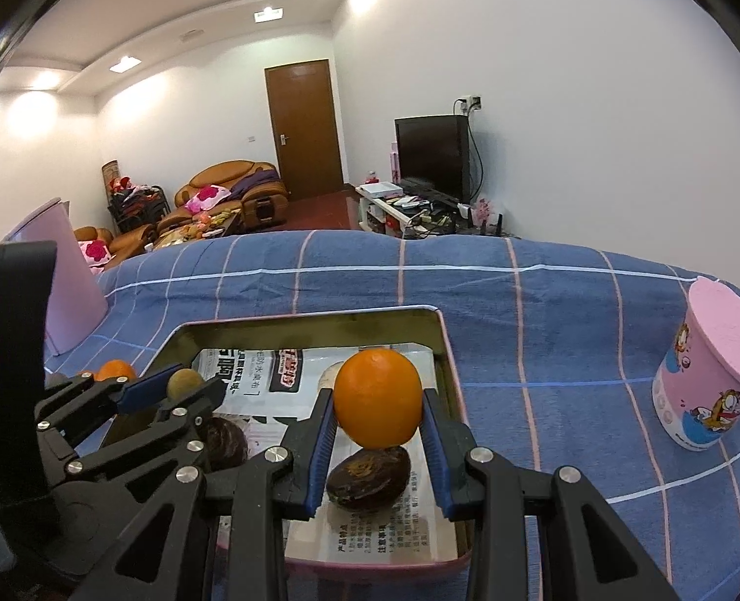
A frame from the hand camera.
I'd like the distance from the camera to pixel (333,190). about 4.281 m
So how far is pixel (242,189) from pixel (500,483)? about 3.650 m
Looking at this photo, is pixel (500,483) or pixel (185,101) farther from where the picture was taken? pixel (185,101)
